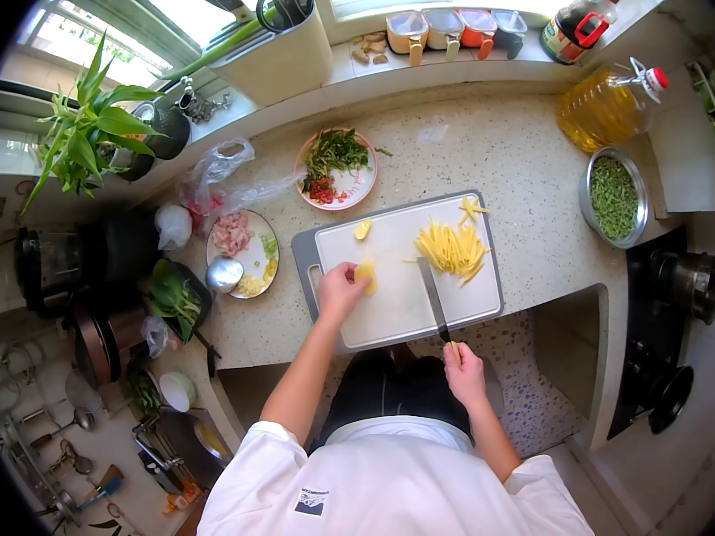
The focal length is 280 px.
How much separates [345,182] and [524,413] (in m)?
1.731

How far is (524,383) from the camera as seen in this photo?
136.0cm

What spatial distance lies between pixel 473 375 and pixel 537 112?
641 millimetres

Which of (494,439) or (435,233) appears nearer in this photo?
(494,439)

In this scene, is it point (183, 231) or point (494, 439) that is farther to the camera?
point (183, 231)

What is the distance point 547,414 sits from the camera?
4.420ft

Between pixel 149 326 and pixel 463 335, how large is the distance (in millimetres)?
1376

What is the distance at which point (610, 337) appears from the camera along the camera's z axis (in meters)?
0.539

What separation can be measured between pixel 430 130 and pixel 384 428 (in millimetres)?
666

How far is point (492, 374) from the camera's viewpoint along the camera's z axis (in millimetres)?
1221

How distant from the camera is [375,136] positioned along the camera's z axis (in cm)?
56.5

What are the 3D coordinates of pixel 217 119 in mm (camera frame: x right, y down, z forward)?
(-297, -306, 461)

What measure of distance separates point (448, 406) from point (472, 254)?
1.285 ft

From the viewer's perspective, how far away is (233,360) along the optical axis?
67.7 cm

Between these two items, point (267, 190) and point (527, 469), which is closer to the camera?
point (527, 469)

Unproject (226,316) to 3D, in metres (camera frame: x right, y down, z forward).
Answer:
(-0.347, 0.128, 0.666)

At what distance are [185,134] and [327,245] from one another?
41.9 cm

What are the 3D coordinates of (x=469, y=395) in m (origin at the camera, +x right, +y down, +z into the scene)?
(0.198, 0.233, 0.432)

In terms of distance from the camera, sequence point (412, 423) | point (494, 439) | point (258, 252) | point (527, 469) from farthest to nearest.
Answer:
point (258, 252) → point (412, 423) → point (494, 439) → point (527, 469)

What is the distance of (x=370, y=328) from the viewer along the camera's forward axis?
1.996 feet

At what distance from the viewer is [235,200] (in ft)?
1.784

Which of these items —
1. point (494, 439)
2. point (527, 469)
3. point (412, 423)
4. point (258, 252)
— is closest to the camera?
point (527, 469)

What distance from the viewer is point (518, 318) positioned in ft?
4.277
